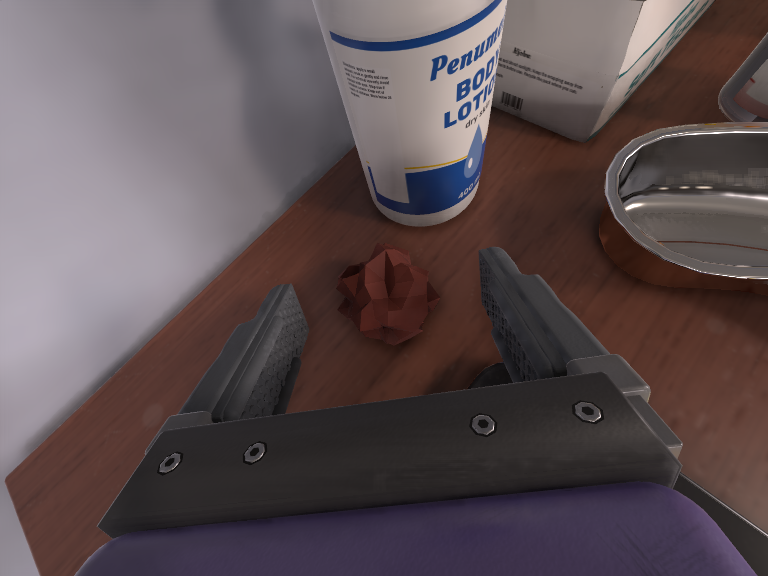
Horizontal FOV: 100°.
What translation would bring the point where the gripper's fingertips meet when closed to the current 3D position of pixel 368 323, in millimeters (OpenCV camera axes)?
(-9, 14, -5)

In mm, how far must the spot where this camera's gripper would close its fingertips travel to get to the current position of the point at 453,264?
58

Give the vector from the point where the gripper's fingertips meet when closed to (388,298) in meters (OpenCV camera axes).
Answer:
(0.000, 0.003, -0.005)

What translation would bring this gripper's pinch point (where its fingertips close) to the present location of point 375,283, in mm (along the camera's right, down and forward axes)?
(-6, -4, -8)

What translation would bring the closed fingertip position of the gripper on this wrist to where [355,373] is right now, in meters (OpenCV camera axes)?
(-0.017, 0.045, 0.023)

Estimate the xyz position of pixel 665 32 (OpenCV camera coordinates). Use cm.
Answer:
(16.0, -14.5, 18.3)

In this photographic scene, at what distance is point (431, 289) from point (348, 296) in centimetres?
4.2

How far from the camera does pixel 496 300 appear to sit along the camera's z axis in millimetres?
112

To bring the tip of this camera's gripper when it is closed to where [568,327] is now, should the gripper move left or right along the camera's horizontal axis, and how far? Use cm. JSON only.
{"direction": "right", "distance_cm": 4.8}

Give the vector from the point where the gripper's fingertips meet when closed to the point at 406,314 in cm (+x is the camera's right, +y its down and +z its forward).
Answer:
(0.8, 1.0, -0.7)

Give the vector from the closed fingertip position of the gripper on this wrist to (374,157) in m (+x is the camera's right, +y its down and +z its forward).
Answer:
(-0.007, -0.067, 0.007)

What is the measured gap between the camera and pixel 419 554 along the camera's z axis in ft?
0.139

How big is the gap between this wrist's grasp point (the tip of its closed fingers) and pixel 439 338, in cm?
4.5

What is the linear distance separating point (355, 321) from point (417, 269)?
3.8 cm

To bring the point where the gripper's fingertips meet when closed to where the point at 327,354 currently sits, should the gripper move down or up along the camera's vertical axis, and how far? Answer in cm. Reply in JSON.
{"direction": "down", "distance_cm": 3.6}

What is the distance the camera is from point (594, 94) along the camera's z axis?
18.4cm

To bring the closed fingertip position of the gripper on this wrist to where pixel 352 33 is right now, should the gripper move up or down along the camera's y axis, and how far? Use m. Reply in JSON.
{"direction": "up", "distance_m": 0.088}

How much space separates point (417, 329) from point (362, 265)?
1.58 inches

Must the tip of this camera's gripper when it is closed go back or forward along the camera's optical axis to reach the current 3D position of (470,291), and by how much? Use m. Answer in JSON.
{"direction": "forward", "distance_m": 0.031}

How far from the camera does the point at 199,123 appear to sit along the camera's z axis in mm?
170
